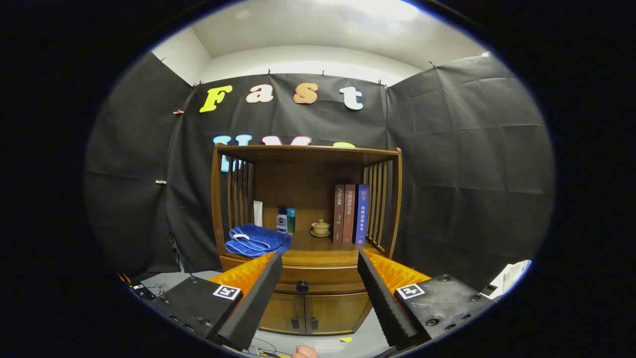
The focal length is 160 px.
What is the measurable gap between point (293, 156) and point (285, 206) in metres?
0.318

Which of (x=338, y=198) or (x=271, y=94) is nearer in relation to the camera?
(x=338, y=198)

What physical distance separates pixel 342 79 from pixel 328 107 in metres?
0.425

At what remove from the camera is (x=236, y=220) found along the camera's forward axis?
0.542 meters

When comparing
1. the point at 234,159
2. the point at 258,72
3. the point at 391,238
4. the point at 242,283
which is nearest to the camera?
the point at 242,283

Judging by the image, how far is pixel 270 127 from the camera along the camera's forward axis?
109.6 centimetres

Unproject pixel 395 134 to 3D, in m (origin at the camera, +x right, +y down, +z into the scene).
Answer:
(0.575, -0.460, 1.132)

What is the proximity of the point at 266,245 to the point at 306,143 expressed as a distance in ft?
2.898

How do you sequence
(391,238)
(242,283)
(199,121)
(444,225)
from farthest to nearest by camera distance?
(199,121) → (444,225) → (391,238) → (242,283)

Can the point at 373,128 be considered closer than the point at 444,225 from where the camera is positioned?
No

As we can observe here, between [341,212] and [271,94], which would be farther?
[271,94]

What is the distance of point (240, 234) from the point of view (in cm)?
45.2

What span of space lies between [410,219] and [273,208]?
859 mm

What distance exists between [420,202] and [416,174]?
0.689 feet

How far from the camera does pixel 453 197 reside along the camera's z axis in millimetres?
673

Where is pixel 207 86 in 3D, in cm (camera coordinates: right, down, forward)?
(-115.7, -114.3, 101.0)

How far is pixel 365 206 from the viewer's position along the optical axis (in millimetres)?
583

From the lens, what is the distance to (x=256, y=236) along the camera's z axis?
0.480 metres

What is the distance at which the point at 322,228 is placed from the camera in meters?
0.667

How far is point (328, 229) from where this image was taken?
2.368 feet

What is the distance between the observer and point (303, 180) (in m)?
0.756

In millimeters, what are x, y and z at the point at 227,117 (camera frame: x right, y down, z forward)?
(-773, -636, 1045)

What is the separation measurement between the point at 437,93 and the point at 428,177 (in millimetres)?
702
